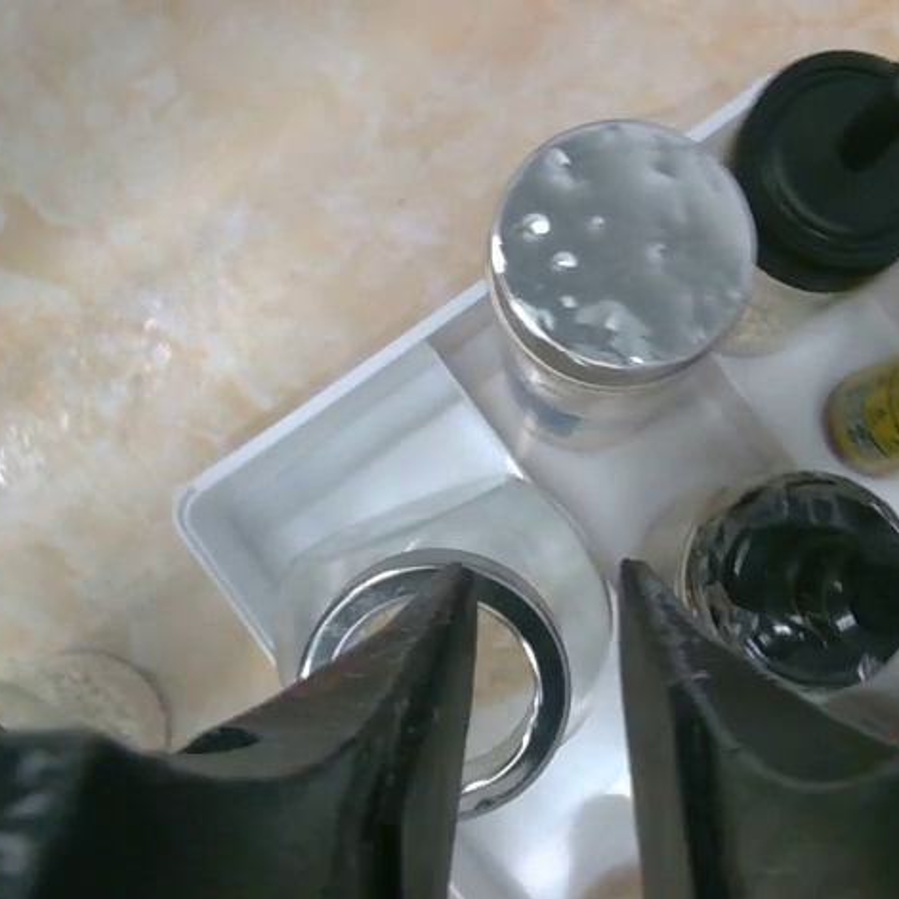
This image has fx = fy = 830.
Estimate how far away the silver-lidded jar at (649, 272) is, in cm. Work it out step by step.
True size: about 5.8 cm
Edges: (492, 306), (754, 251)
Apparent size = sqrt((754 - 492)^2 + (306 - 251)^2) = 268 px
Depth = focal length * true size / apparent size = 830 * 5.8 / 268 = 18.0 cm
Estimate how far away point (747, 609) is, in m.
0.210
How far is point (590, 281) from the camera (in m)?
0.175
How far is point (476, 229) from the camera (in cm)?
33.3
